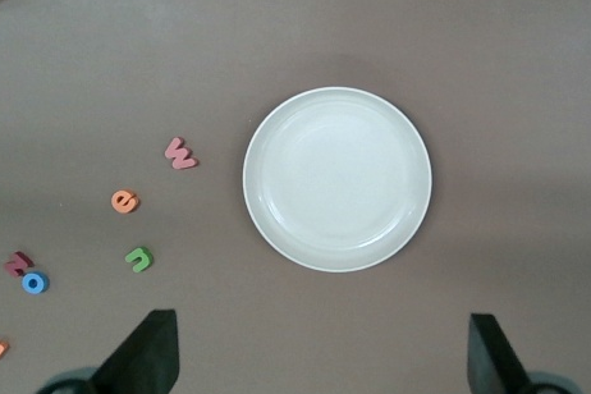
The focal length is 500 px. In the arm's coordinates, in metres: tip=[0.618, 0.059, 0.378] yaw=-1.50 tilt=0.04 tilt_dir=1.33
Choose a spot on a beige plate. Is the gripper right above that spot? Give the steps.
Beige plate: pixel (338, 178)
Going straight down, the gripper lands at: (359, 163)
Error right in the image ≈ -0.023 m
Error up in the image ≈ -0.017 m
Image right, in the arm's axes = (cos(yaw), sin(yaw)) = (cos(-1.50), sin(-1.50)) = (0.071, -0.997)
Image up, in the arm's axes = (-sin(yaw), cos(yaw)) = (0.997, 0.071)
Move = error right * image right + error up * image up = -0.023 * (0.071, -0.997) + (-0.017) * (0.997, 0.071) = (-0.019, 0.022) m
Goal = tip + move = (0.618, 0.059) + (-0.019, 0.022) = (0.599, 0.081) m
Length of the move = sqrt((-0.019)^2 + 0.022^2) = 0.029 m
Lined up (within 0.02 m)? 0.029 >= 0.02, so no
